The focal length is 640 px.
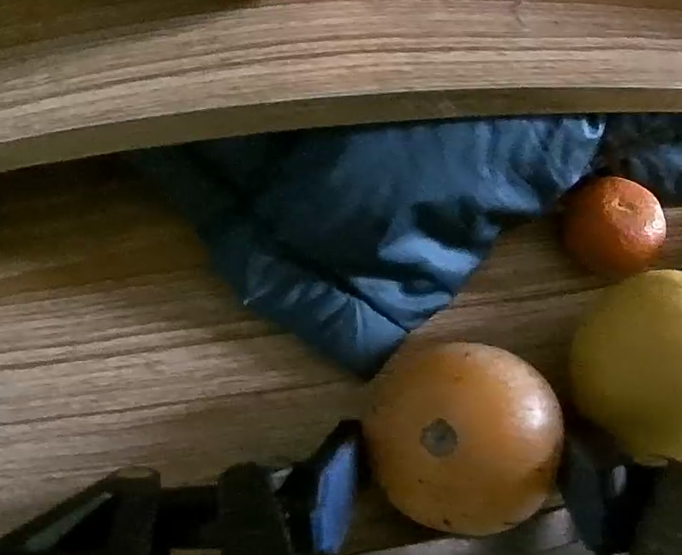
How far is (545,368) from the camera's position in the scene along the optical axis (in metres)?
0.18

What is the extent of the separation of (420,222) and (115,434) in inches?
4.04

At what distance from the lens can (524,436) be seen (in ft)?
0.39

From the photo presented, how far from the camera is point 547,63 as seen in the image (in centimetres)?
14.1

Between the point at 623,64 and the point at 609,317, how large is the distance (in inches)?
2.57

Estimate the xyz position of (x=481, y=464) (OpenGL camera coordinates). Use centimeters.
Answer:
(2.7, -3.7, -11.9)

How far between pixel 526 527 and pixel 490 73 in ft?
0.37

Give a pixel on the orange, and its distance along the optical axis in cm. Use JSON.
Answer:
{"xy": [466, 437], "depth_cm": 12.0}

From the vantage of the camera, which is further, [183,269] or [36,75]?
[183,269]

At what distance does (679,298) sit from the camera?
138 millimetres

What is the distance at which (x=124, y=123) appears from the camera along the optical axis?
5.14 inches

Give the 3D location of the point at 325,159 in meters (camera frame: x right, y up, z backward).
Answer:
(-0.004, 0.029, -0.153)

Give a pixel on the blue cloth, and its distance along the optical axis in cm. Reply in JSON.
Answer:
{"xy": [387, 236], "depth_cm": 16.0}

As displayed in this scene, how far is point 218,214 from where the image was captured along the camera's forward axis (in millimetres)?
170

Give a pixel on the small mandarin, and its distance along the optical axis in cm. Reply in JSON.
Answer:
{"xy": [614, 225], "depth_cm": 17.6}

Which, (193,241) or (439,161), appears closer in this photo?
(439,161)

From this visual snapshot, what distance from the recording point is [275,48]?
5.37 inches

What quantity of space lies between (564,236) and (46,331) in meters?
0.16

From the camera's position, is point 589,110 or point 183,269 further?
point 183,269

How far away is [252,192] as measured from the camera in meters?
0.16
